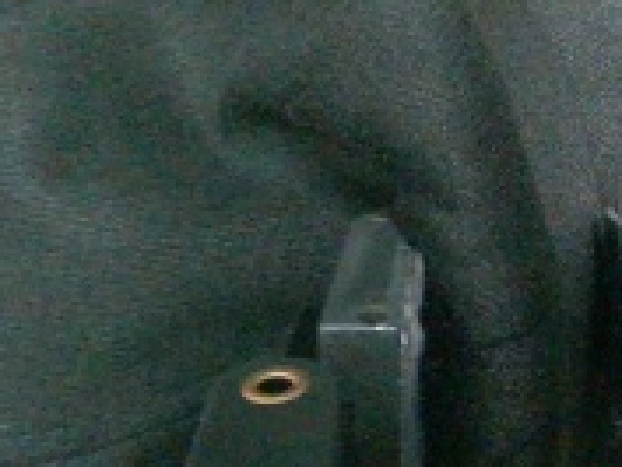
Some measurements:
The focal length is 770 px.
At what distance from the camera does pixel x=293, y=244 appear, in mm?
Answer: 114 millimeters
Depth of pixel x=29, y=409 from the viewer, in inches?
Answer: 4.7 inches
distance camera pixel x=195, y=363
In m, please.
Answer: 0.119 meters
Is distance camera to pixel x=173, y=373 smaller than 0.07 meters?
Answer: no
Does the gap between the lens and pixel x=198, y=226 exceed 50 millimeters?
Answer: yes
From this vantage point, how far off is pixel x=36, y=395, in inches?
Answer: 4.7 inches
